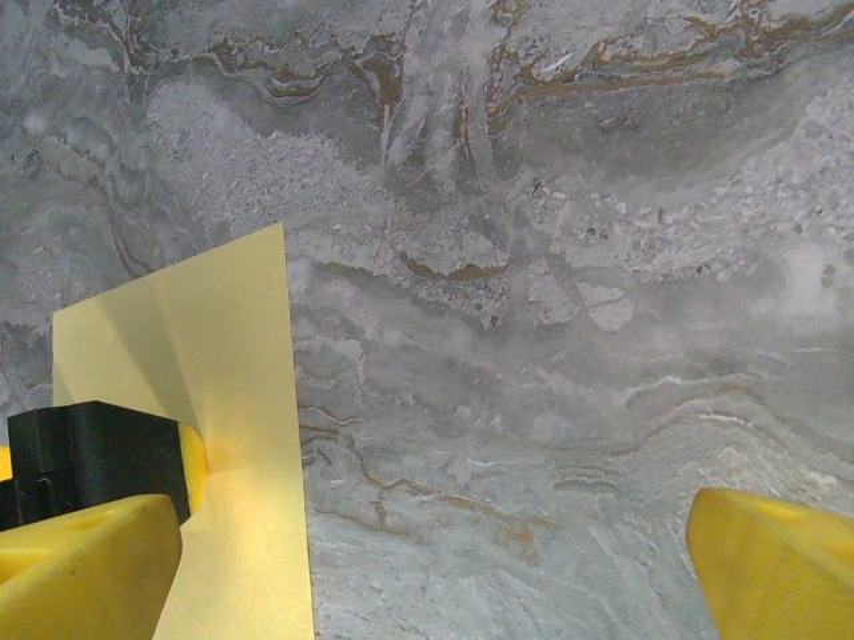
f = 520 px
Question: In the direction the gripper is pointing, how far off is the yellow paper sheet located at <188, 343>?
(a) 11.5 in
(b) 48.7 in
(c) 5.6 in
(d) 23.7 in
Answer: (c) 5.6 in

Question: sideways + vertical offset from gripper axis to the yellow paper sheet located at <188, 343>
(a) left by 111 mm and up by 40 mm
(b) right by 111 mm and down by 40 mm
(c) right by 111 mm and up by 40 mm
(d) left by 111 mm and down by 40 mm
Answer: (d) left by 111 mm and down by 40 mm

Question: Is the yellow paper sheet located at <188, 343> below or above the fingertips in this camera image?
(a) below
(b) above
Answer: (b) above

